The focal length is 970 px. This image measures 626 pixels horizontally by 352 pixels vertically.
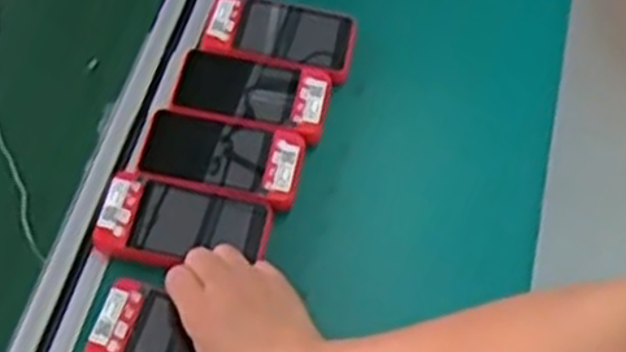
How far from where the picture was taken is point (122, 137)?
0.737m

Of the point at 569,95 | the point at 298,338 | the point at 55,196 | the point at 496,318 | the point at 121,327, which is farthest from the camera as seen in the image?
the point at 569,95

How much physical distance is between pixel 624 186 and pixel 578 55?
0.324 meters

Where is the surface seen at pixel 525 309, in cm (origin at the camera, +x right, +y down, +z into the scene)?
(10.4, 6.5, 47.8)

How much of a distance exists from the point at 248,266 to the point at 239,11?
24.9 centimetres

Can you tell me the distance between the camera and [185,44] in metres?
0.784

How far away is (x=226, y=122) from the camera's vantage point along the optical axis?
0.742m

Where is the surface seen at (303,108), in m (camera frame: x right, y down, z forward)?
(-0.008, -0.053, 0.751)

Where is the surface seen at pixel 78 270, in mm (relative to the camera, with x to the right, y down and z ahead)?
(-163, 66, 672)

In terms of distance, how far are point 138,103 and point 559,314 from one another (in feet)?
1.356

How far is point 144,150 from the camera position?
2.398ft

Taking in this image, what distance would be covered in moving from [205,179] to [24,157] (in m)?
0.141

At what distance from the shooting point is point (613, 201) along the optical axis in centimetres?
204.6

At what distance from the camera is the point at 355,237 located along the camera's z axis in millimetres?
716

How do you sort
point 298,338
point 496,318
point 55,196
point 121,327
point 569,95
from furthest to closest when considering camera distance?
point 569,95 → point 55,196 → point 121,327 → point 298,338 → point 496,318

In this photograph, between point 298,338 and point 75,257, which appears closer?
point 298,338

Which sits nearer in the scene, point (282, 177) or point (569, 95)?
point (282, 177)

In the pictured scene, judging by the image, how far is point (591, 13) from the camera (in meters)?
1.887

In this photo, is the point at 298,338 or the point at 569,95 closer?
the point at 298,338

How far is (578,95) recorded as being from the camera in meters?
1.924

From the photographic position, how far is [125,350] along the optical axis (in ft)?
2.127

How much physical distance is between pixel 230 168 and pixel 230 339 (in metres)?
0.169

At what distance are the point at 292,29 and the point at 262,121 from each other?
0.099 meters
